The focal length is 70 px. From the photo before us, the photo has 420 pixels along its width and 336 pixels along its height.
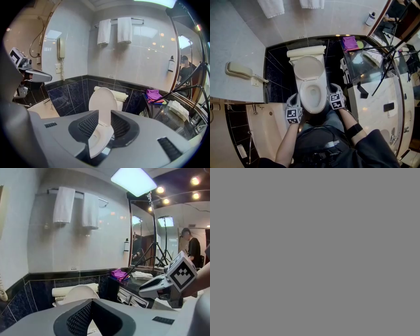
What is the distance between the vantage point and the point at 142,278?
0.76 metres

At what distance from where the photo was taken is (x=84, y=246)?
0.63m

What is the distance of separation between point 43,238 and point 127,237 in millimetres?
972

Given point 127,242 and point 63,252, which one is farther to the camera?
point 127,242

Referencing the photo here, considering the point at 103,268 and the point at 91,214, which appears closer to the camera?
the point at 91,214

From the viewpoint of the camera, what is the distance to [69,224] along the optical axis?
0.55 meters

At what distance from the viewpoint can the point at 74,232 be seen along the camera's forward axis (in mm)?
576

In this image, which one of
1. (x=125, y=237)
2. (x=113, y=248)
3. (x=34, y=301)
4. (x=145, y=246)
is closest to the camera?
(x=34, y=301)

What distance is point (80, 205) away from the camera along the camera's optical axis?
0.60 meters

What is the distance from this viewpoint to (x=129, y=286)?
0.57 m

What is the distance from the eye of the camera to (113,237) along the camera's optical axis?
83.0cm

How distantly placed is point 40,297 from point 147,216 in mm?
2110

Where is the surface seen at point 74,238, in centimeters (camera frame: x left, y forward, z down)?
(26.7, 57.4, -13.0)

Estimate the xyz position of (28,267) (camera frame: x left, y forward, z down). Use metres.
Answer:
(0.611, 0.341, 0.103)

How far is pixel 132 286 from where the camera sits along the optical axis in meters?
0.58

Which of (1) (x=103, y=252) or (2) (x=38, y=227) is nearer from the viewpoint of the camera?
(2) (x=38, y=227)

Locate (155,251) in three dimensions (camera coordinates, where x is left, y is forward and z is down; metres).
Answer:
(-0.573, 0.739, -0.019)

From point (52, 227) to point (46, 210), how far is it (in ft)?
0.59

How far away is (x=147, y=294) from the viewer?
0.19 meters

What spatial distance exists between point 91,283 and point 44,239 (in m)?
0.62

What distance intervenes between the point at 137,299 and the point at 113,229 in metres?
0.75

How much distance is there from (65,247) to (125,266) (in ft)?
2.66

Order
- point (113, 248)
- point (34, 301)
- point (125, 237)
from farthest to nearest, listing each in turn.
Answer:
point (125, 237) > point (113, 248) > point (34, 301)
